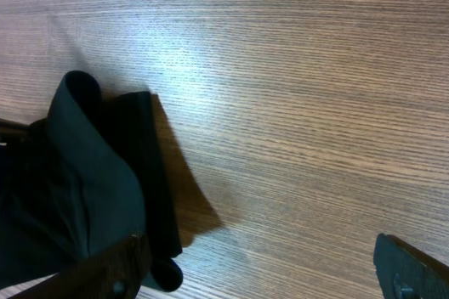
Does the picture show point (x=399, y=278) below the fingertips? yes
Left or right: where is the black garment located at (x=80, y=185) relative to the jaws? left
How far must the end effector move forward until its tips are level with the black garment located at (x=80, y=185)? approx. 147 mm
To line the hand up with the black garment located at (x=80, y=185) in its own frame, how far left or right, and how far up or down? left by 174 mm, down by 72 mm
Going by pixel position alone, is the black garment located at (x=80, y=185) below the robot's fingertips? no
